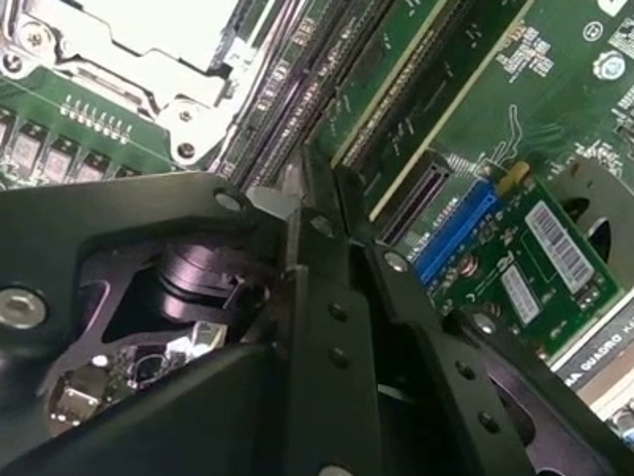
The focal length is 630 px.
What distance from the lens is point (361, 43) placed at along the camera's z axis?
0.172m

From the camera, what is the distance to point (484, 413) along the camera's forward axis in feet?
0.299

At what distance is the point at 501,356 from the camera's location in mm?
119

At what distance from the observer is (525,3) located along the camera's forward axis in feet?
0.459

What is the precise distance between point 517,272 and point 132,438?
12.1 centimetres

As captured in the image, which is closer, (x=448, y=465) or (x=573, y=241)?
(x=448, y=465)

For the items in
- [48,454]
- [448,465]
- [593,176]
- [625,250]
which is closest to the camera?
[48,454]

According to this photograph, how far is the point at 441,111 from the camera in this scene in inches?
6.21

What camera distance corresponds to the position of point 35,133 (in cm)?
18.6

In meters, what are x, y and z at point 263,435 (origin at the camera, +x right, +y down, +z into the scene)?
(-0.006, 0.023, 0.074)

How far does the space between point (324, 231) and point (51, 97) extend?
0.103 metres

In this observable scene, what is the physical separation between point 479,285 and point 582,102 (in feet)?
0.203

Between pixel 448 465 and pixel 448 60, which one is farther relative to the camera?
pixel 448 60

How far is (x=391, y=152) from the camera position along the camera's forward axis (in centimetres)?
17.6

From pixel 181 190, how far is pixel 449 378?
0.056 metres

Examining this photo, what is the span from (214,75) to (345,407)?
120mm

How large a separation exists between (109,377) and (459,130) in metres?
0.153

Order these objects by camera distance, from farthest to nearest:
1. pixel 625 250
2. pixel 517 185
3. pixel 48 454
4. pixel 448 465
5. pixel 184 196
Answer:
pixel 517 185
pixel 625 250
pixel 184 196
pixel 448 465
pixel 48 454

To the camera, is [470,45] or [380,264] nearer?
[380,264]

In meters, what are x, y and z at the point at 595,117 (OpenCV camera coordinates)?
(0.081, -0.035, 0.187)

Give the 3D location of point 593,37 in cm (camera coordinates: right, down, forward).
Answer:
(7.6, -5.5, 17.5)

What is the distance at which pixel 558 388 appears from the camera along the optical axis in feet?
0.387

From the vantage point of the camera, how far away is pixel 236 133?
186 millimetres
